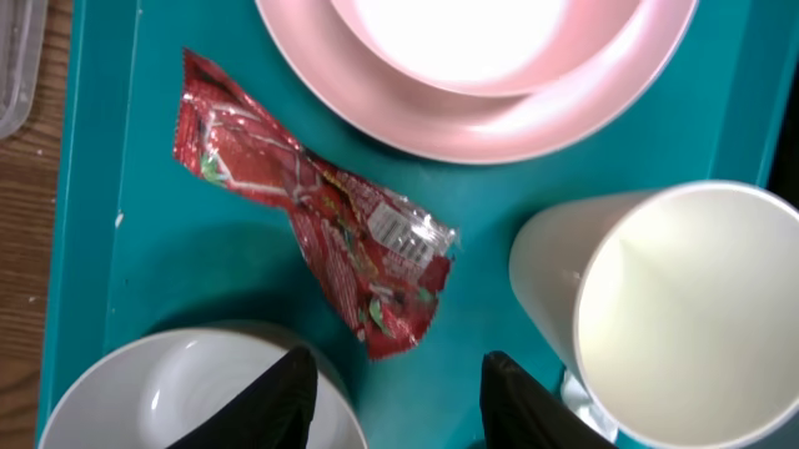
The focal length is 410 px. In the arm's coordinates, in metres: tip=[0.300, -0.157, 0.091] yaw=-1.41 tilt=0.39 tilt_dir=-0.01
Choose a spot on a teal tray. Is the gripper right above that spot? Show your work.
Teal tray: pixel (197, 263)
Spot straight below the gripper: (389, 321)
Gap right in the picture ≈ -0.085 m
Gap up in the picture ≈ 0.009 m
Picture right, in the arm's axes = (cos(yaw), sin(yaw)) = (cos(-1.41), sin(-1.41)) = (0.160, -0.987)
Picture up, in the arm's axes = (-sin(yaw), cos(yaw)) = (0.987, 0.160)
Move = gap right × picture right + gap up × picture up = -0.085 × (0.160, -0.987) + 0.009 × (0.987, 0.160) = (-0.005, 0.085) m
Goal = tip + move = (0.300, -0.157) + (-0.005, 0.085) = (0.295, -0.072) m
Length of the move = √((-0.005)² + 0.085²) = 0.085 m
Lined up (within 0.02 m)? 0.085 ≥ 0.02, so no
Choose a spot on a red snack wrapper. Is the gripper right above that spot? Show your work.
Red snack wrapper: pixel (376, 243)
Spot straight below the gripper: (389, 321)
Gap right in the picture ≈ -0.004 m
Gap up in the picture ≈ 0.021 m
Picture right, in the arm's axes = (cos(yaw), sin(yaw)) = (cos(-1.41), sin(-1.41)) = (0.160, -0.987)
Picture up, in the arm's axes = (-sin(yaw), cos(yaw)) = (0.987, 0.160)
Move = gap right × picture right + gap up × picture up = -0.004 × (0.160, -0.987) + 0.021 × (0.987, 0.160) = (0.020, 0.007) m
Goal = tip + move = (0.300, -0.157) + (0.020, 0.007) = (0.320, -0.150) m
Length of the move = √(0.020² + 0.007²) = 0.021 m
Lined up (within 0.02 m)? 0.021 ≥ 0.02, so no
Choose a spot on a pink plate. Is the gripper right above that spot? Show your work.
Pink plate: pixel (447, 126)
Spot straight below the gripper: (389, 321)
Gap right in the picture ≈ 0.026 m
Gap up in the picture ≈ 0.071 m
Picture right, in the arm's axes = (cos(yaw), sin(yaw)) = (cos(-1.41), sin(-1.41)) = (0.160, -0.987)
Picture up, in the arm's axes = (-sin(yaw), cos(yaw)) = (0.987, 0.160)
Move = gap right × picture right + gap up × picture up = 0.026 × (0.160, -0.987) + 0.071 × (0.987, 0.160) = (0.074, -0.014) m
Goal = tip + move = (0.300, -0.157) + (0.074, -0.014) = (0.374, -0.171) m
Length of the move = √(0.074² + (-0.014)²) = 0.075 m
Lined up (within 0.02 m)? 0.075 ≥ 0.02, so no
